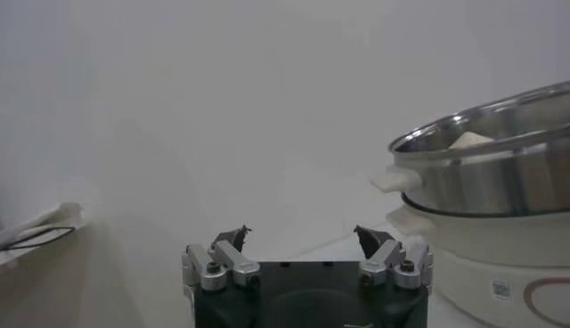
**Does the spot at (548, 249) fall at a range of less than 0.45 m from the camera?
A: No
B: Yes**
B: Yes

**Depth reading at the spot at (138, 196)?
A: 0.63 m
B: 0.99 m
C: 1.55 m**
A: 0.63 m

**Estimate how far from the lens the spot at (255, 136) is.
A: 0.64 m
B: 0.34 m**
A: 0.64 m

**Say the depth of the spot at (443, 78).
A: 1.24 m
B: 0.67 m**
B: 0.67 m

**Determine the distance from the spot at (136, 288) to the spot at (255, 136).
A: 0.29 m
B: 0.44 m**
B: 0.44 m

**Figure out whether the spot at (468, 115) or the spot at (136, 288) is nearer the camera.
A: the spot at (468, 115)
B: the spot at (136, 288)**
A: the spot at (468, 115)

